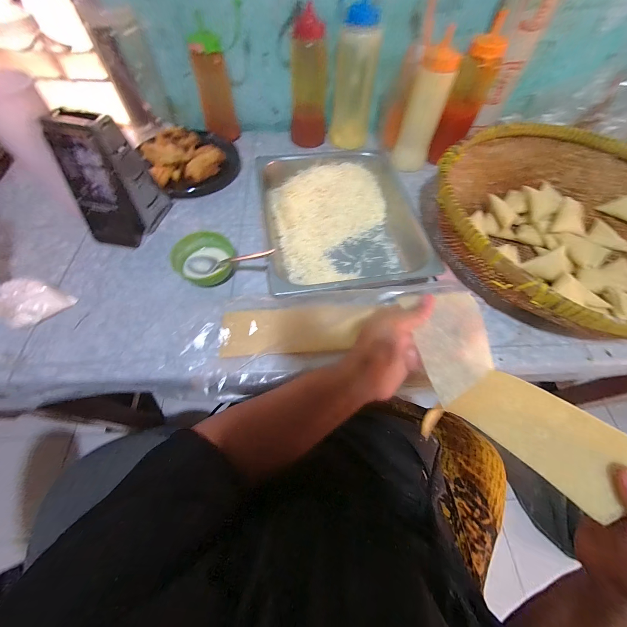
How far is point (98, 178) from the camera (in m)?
0.386
